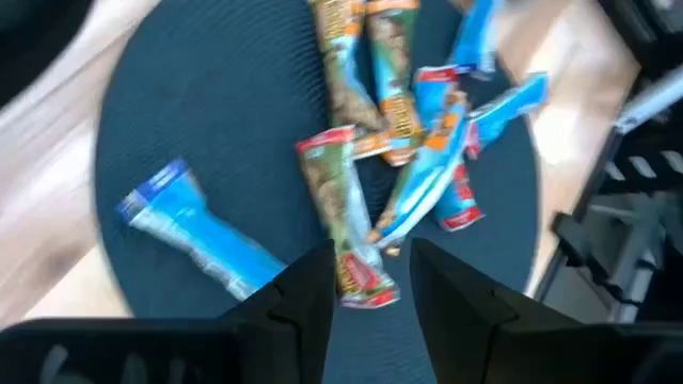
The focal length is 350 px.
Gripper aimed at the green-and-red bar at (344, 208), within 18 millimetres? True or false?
false
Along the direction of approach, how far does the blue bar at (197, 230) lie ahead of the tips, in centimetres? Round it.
around 9 centimetres
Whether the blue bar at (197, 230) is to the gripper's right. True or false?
false
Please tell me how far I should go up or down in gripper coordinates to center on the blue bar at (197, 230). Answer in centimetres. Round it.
3 centimetres down
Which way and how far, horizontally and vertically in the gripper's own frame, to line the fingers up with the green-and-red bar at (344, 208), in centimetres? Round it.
1 centimetre to the left and 4 centimetres down
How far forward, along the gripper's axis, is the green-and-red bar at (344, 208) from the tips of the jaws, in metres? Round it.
around 0.13 metres
